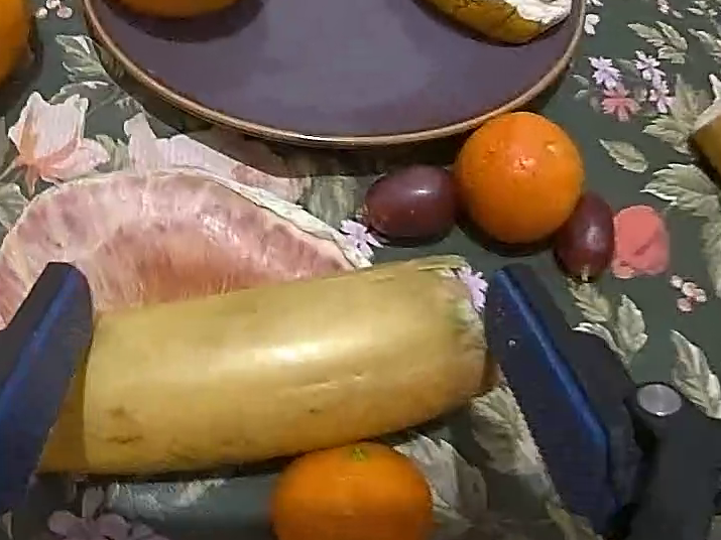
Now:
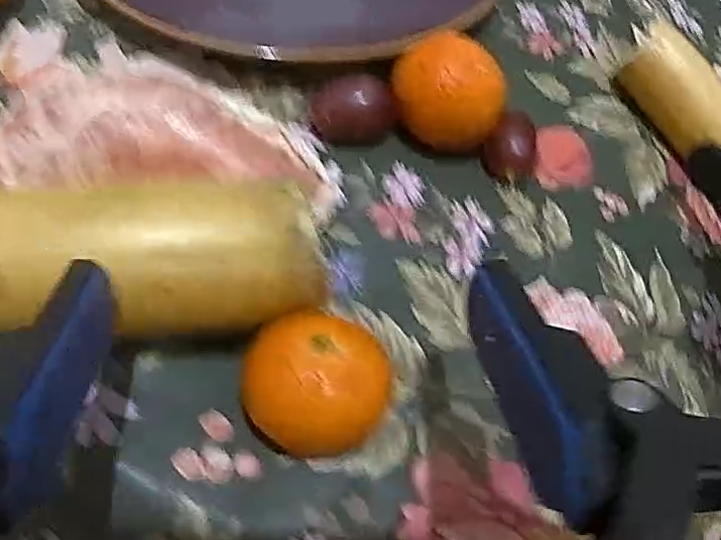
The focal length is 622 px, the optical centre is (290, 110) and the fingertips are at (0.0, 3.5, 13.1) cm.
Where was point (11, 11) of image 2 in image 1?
[29, 79]
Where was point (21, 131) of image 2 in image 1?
[38, 238]
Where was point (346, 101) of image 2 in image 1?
[404, 192]
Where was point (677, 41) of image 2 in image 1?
out of view
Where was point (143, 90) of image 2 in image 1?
[173, 189]
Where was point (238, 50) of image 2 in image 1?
[281, 132]
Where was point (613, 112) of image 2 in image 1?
[691, 180]
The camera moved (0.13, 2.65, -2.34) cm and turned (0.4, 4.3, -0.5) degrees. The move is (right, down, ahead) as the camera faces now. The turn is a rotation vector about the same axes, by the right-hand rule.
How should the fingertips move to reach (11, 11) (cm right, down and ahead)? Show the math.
Same point in image 1: (29, 79)
Lens distortion: too large to triangulate
Depth ≈ 21.5 cm
Right of the camera ≈ -10.5 cm
Down from the camera ≈ -3.7 cm
Offset = (right, down, depth) − fingertips = (-10.5, -3.7, 21.5) − (0.0, 3.5, 13.1) = (-10.5, -7.2, 8.4) cm
If I closed now, would that point be between the fingertips? no
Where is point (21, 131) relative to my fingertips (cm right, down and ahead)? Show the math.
Same point in image 1: (38, 238)
Lens distortion: large, but it has little effect on this depth
Without the rotation = (38, 238) rotated by (-0.4, -4.3, 0.5) degrees = (-20, 245)
Shift in y = 245 − 131 = 114 px
Pixels from centre = 245 − 110 = 135 px
Depth = (focal length × move down − pixels from centre × move ahead) ÷ shift = (622 × 2.65 − 135 × (-2.34)) ÷ 114 = (1648.3 − (-315.9)) ÷ 114 = 1964.2 ÷ 114 = 17.2 cm
Right of the camera ≈ -8.0 cm
Down from the camera ≈ 0.6 cm
Offset = (right, down, depth) − fingertips = (-8.0, 0.6, 17.2) − (0.0, 3.5, 13.1) = (-8.0, -2.9, 4.1) cm
If I closed now, would that point be between the fingertips? no
